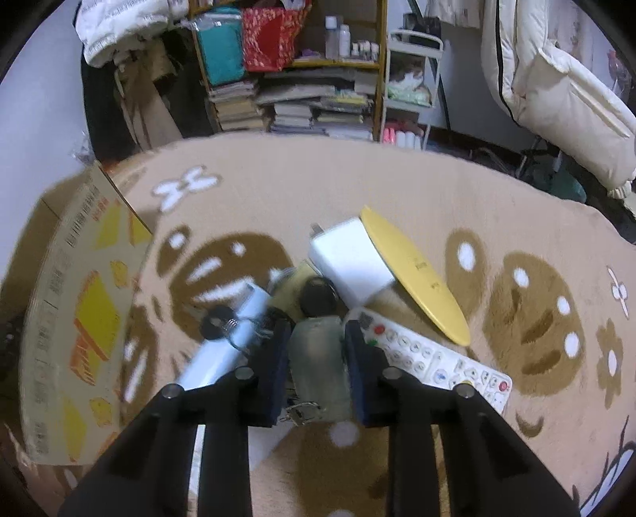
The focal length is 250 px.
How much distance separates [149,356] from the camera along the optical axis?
6.61 inches

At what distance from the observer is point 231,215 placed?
0.243 meters

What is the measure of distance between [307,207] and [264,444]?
0.701ft

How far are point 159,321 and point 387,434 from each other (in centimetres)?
20.8

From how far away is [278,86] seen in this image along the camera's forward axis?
0.792 m

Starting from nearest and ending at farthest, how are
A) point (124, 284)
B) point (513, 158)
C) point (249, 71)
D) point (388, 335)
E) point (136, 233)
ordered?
1. point (388, 335)
2. point (124, 284)
3. point (136, 233)
4. point (249, 71)
5. point (513, 158)

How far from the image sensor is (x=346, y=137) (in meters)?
0.915

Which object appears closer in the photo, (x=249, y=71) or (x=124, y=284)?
(x=124, y=284)

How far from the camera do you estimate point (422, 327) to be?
177 mm

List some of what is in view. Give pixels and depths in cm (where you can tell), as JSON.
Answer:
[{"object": "white power adapter", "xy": [350, 262], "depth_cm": 18.4}, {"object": "pale greenish rounded case", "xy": [318, 358], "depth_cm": 11.5}, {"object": "black key ring", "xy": [216, 324]}, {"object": "yellow oval plate", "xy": [413, 274], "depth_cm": 17.5}, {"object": "light blue cylinder", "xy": [223, 350], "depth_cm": 15.4}]

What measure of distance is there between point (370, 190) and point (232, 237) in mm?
154

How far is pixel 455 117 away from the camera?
3.021ft

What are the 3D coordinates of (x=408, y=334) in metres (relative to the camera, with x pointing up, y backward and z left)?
(-0.050, -0.159, -0.064)

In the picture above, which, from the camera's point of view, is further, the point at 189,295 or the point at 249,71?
the point at 249,71

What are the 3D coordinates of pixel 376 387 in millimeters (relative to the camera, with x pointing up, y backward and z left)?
(-43, -75, -20)

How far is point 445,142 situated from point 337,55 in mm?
710

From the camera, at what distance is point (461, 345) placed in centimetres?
15.4

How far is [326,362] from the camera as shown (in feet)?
0.376
